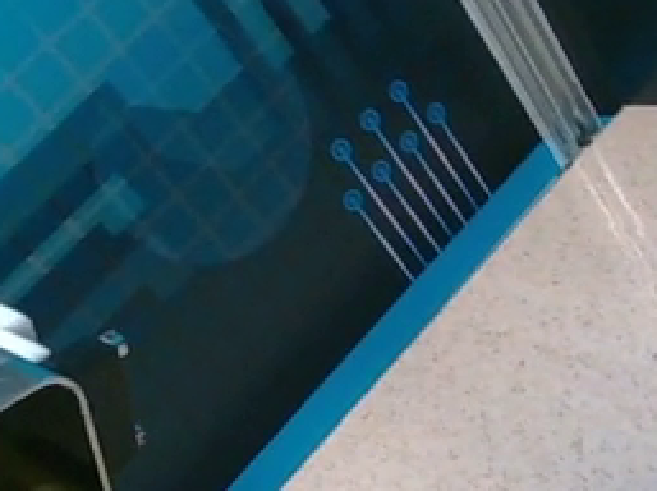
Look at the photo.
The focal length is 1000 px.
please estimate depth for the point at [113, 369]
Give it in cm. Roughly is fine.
The point at [113, 369] is at a depth of 17 cm.

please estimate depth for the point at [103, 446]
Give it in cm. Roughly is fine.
The point at [103, 446] is at a depth of 16 cm.

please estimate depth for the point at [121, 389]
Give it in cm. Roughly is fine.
The point at [121, 389] is at a depth of 17 cm.

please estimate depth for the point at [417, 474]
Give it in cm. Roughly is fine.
The point at [417, 474] is at a depth of 68 cm.

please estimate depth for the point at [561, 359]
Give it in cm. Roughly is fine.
The point at [561, 359] is at a depth of 68 cm.

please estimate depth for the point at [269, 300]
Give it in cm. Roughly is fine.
The point at [269, 300] is at a depth of 83 cm.

